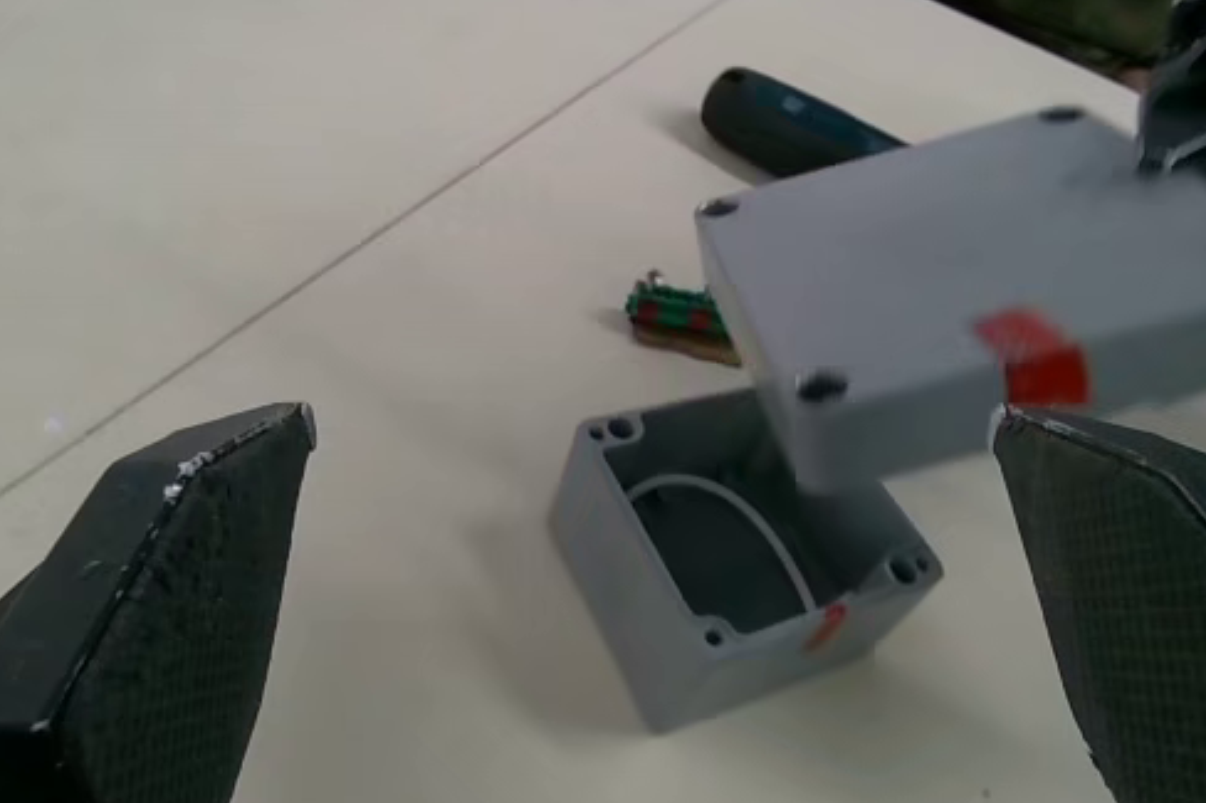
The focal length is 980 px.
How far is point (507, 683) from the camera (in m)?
0.248
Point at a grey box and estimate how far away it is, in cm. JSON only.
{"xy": [710, 621], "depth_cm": 22.8}
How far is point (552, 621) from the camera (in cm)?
26.3
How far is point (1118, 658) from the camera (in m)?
0.078
